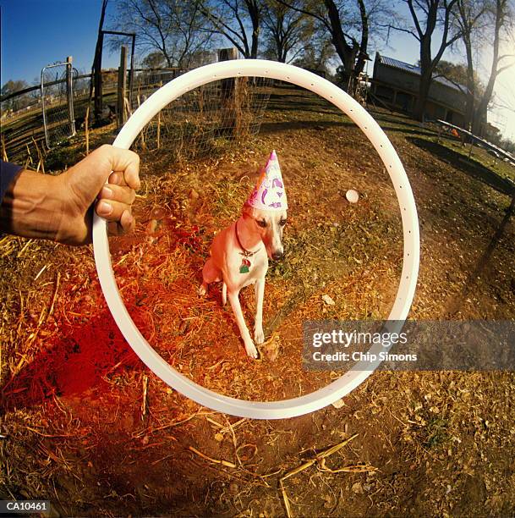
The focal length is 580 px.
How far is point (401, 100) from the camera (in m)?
1.97
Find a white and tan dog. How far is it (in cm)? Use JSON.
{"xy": [249, 249], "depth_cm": 170.6}
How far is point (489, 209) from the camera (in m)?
1.93
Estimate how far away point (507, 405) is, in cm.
188.5
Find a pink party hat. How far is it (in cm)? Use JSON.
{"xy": [270, 188], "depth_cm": 163.1}
